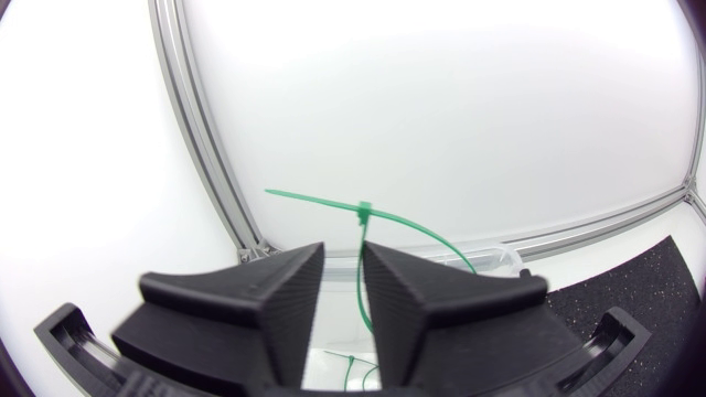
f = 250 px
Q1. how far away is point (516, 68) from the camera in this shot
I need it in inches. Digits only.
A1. 9

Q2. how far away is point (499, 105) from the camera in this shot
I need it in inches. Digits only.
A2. 10

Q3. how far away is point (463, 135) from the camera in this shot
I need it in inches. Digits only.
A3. 12

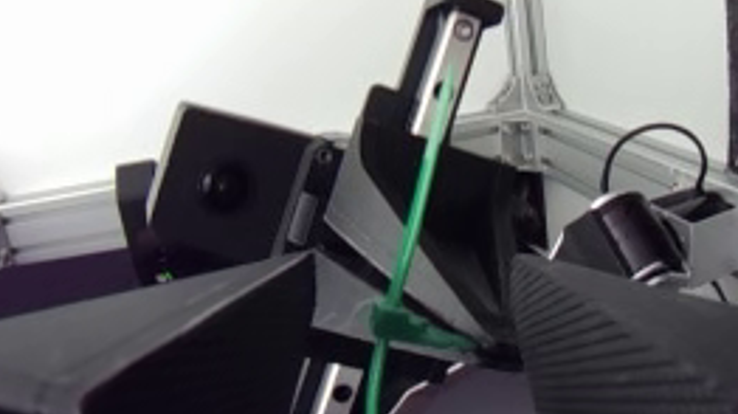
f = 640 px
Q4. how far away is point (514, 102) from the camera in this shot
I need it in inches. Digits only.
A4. 32

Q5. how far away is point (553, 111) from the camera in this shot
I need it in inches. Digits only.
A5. 30

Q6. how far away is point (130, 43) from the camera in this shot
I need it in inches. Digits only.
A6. 28

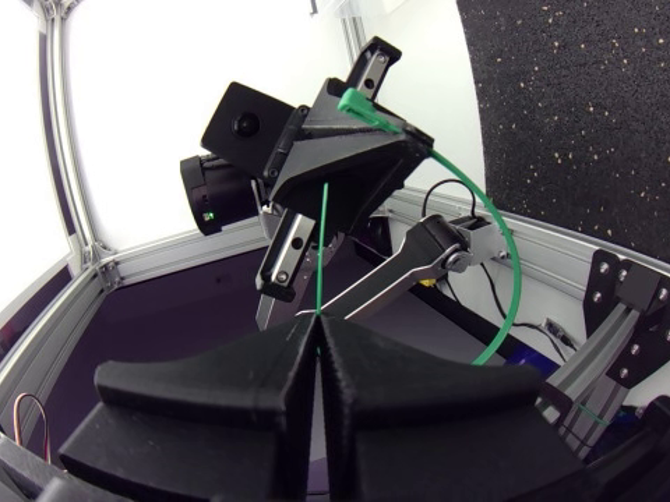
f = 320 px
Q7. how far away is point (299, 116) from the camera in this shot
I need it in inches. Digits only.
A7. 7

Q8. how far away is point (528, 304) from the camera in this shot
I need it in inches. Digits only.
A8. 18

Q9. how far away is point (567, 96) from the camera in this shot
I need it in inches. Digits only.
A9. 11

